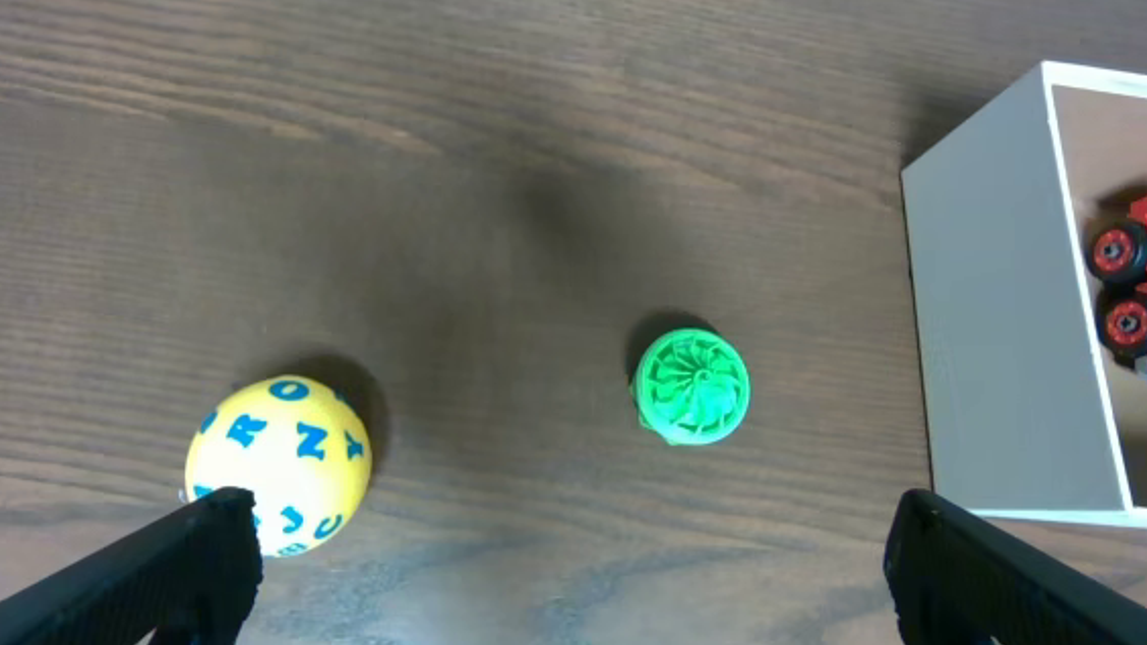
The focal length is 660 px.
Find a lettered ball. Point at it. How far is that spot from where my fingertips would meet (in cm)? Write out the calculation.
Where the fingertips would meet: at (557, 526), depth ≈ 9.5 cm
Lettered ball: at (281, 442), depth ≈ 23.2 cm
Forward = object depth − fingertip depth = 23.2 − 9.5 = 13.7 cm
Right of the fingertips ≈ -9.8 cm
Down from the fingertips ≈ 1.9 cm
Distance = √(forward² + right² + down²) = √(13.7² + (-9.8)² + 1.9²) = 17.0 cm
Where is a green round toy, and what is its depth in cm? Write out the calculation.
Position in the image: (692, 375)
Opposite edges: (633, 386), (749, 386)
Size in pixels = 749 − 633 = 116 px
Real size ≈ 5.2 cm
Distance from the camera = focal length × real size / size in pixels = 660 × 5.2 / 116 = 29.6 cm
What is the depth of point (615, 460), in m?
0.306
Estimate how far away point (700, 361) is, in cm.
29.8
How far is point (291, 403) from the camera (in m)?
0.241
